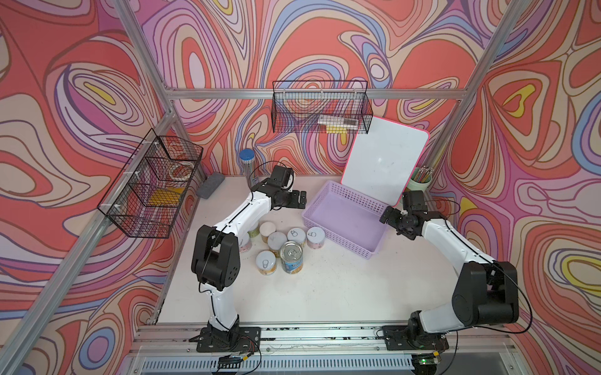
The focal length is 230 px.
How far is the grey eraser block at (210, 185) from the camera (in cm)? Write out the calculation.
Real size ~ 15.8 cm
Opposite edges: (199, 196), (221, 174)
Apparent size = sqrt((221 - 199)**2 + (196 - 174)**2) = 31 px
Depth = focal length * real size / apparent size = 230 * 15.8 / 31 = 117.2 cm
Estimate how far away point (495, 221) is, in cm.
79.1
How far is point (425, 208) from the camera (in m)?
0.70
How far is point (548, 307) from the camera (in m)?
0.63
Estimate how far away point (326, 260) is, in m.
0.93
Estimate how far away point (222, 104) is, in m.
0.96
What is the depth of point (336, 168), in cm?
124.0
